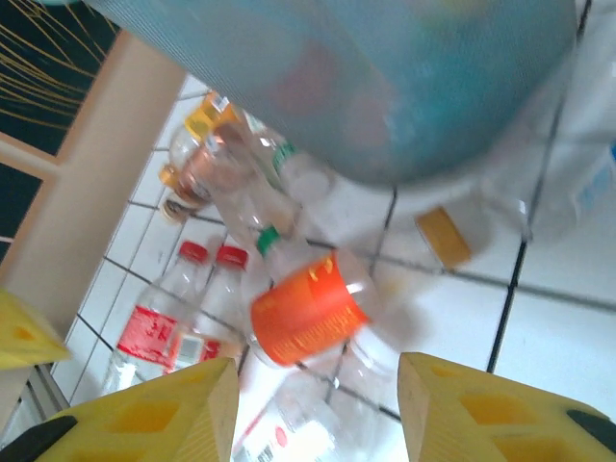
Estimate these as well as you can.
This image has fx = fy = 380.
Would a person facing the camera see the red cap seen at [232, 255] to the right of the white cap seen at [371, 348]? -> yes
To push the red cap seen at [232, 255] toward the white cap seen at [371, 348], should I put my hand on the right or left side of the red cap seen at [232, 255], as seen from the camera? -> left
